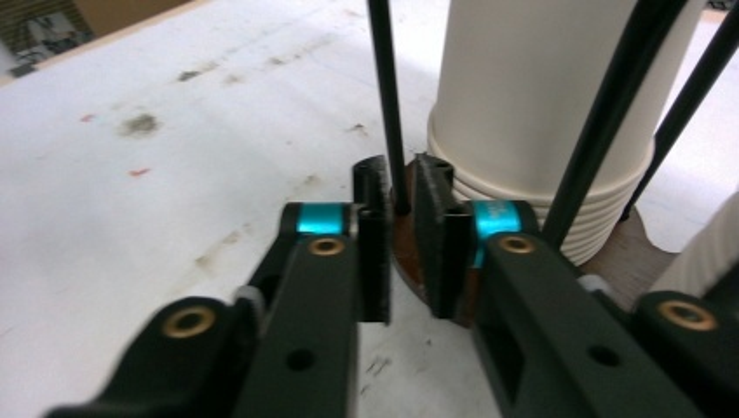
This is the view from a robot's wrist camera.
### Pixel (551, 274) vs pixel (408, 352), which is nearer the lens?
Pixel (551, 274)

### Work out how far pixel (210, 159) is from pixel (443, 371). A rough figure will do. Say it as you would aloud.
Eighteen centimetres

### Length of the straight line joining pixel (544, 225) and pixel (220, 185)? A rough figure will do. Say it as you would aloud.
Eighteen centimetres

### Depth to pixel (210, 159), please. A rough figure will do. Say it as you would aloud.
Twenty-three centimetres

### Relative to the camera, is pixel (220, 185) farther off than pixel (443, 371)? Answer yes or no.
Yes

